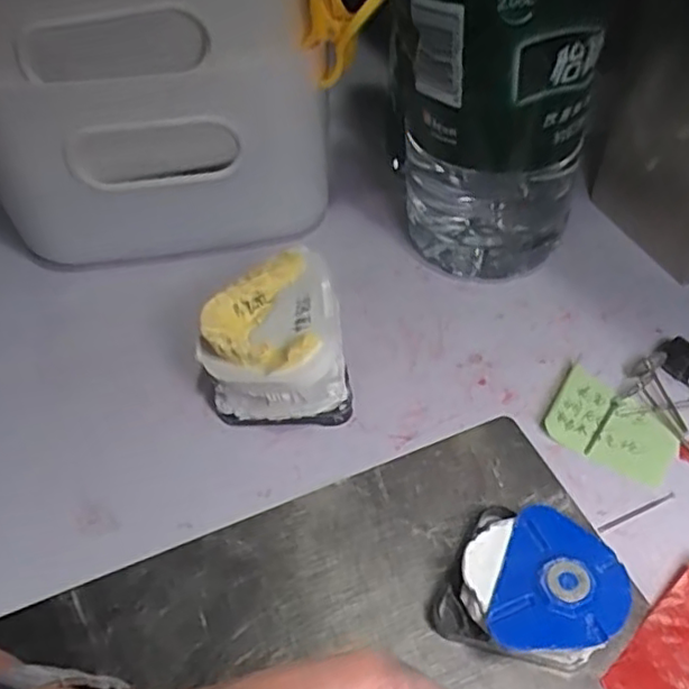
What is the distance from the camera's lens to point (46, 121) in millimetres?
380

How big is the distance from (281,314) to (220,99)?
0.119 metres

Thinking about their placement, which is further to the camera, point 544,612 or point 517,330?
point 517,330

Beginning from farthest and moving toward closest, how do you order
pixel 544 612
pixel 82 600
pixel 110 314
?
pixel 110 314 > pixel 82 600 > pixel 544 612

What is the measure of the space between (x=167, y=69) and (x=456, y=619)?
28.8cm

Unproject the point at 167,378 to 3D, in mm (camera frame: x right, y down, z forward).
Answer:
(-93, 20, 392)

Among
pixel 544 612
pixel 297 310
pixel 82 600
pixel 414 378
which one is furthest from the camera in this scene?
pixel 414 378

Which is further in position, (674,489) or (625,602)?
(674,489)

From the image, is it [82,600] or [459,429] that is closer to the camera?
[82,600]

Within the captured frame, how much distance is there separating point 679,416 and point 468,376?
115mm

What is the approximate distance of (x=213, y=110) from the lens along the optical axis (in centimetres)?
38.5

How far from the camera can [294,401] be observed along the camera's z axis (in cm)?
35.3

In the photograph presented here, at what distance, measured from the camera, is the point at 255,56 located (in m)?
0.374

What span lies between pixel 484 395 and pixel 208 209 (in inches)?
7.66

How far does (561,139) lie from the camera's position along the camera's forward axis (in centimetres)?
36.5

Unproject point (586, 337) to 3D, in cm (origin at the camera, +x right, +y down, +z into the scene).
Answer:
(13.9, -0.4, 39.5)

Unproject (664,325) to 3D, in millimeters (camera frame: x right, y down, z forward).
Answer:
(189, -11, 399)

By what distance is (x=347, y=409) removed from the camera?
0.362 metres

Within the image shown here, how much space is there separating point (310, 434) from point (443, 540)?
0.296 ft

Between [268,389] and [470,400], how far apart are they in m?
0.111

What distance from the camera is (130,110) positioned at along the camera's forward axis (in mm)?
372

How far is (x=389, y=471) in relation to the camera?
0.343 metres

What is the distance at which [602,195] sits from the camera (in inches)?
19.27
